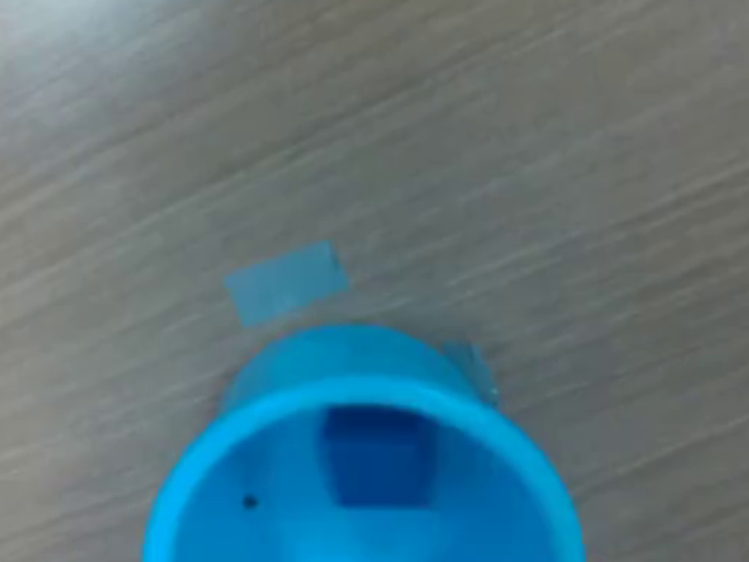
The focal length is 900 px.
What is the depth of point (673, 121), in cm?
24.9
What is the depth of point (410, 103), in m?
0.250
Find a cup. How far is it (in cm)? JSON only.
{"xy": [198, 546], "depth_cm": 23.0}
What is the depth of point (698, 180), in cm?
25.2
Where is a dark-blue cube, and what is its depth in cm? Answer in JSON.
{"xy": [376, 458], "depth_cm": 24.2}
